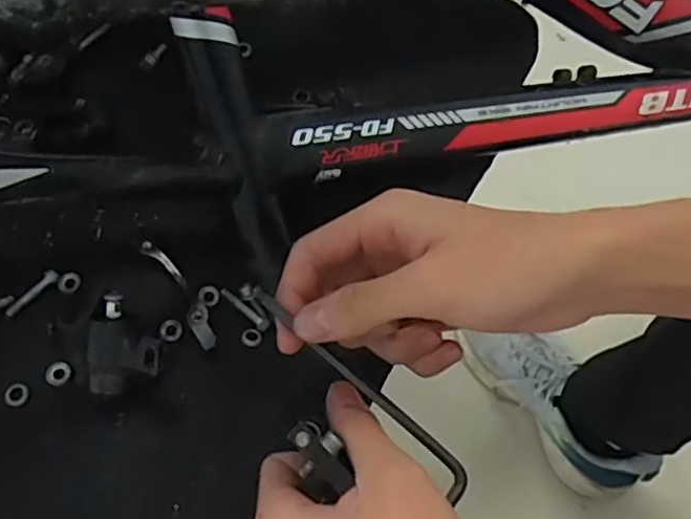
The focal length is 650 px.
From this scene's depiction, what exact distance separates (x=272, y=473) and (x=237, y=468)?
5.4 centimetres

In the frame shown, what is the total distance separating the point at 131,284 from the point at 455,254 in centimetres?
19.3

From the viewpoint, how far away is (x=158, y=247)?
0.368 metres

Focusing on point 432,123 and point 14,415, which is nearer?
point 14,415

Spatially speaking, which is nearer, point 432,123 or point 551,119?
point 432,123

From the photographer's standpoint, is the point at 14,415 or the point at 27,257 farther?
the point at 27,257

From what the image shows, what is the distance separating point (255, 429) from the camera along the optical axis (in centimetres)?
34.0

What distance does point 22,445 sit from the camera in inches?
12.76

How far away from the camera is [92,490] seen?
1.025 ft

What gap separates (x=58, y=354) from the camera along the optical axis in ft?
1.122

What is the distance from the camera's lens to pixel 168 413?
0.332m

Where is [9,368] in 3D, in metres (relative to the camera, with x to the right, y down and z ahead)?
(-0.175, 0.057, 0.339)

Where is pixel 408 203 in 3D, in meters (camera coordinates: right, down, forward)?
(0.026, -0.023, 0.272)

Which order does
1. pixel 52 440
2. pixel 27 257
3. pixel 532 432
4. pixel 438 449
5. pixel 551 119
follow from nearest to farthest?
pixel 438 449 < pixel 52 440 < pixel 27 257 < pixel 551 119 < pixel 532 432

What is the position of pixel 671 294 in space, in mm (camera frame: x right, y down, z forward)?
(133, 14, 267)

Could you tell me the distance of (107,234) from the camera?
37.3cm

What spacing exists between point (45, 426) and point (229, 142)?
171 mm

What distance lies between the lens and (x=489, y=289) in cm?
24.5

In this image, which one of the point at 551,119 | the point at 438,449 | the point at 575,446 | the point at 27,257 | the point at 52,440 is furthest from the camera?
the point at 575,446

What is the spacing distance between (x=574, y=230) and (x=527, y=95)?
192 mm

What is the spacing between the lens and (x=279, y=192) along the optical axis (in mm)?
346

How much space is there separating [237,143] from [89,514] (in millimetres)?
195

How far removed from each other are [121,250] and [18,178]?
118 millimetres
